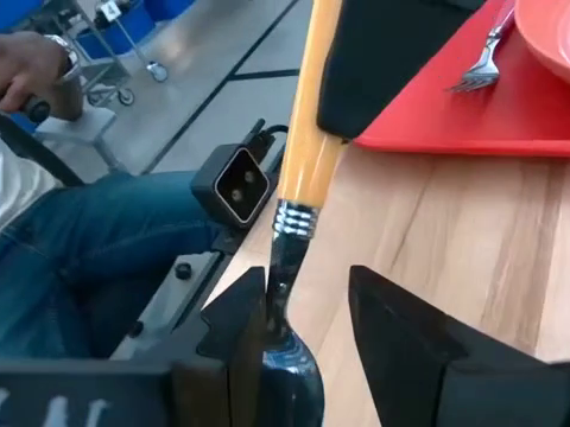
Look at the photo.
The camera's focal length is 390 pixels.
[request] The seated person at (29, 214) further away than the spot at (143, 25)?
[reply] No
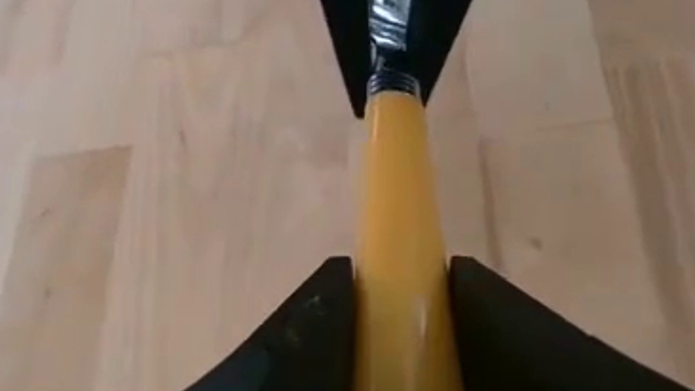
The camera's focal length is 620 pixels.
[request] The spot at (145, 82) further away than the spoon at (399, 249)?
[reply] Yes
